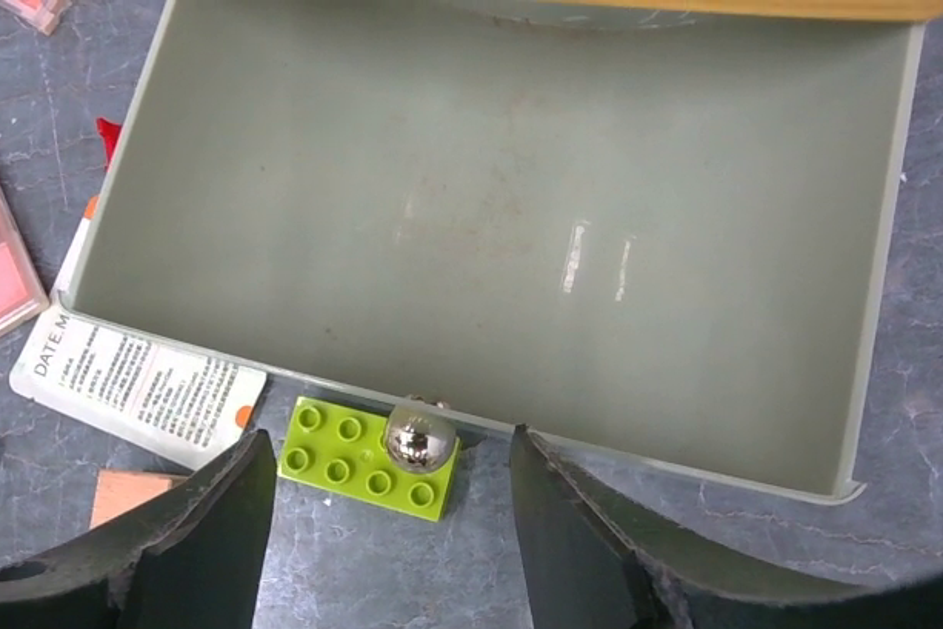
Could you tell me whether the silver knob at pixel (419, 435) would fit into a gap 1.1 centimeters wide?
No.
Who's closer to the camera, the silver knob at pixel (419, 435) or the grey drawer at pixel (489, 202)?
Looks like the silver knob.
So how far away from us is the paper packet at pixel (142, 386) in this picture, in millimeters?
279 millimeters.
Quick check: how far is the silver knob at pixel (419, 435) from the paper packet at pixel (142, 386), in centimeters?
Close to 14 centimeters.
